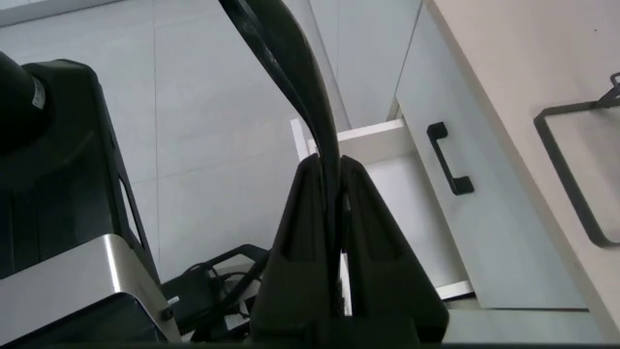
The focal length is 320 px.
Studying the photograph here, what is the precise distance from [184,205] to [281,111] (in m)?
0.496

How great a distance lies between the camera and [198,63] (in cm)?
135.4

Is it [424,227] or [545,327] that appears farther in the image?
[424,227]

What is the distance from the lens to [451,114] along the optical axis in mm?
376

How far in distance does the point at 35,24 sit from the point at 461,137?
6.999 feet

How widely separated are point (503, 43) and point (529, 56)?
27 millimetres

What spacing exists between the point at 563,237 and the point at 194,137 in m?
1.193

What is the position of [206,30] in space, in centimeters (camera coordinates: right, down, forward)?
(-45.0, -66.3, 141.5)

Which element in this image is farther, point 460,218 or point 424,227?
point 424,227

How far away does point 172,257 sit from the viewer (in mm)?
1070

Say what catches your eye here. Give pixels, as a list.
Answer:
- black spoon (290, 67)

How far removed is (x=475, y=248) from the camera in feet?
1.294

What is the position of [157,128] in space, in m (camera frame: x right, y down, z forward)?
(-0.600, -0.195, 1.266)

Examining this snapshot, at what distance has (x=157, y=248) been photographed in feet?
3.566

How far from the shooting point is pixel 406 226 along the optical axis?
0.637 metres

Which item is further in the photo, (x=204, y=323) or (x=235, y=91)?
(x=235, y=91)

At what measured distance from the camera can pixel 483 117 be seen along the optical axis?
0.311 meters

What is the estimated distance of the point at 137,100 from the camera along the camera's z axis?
1.333 meters
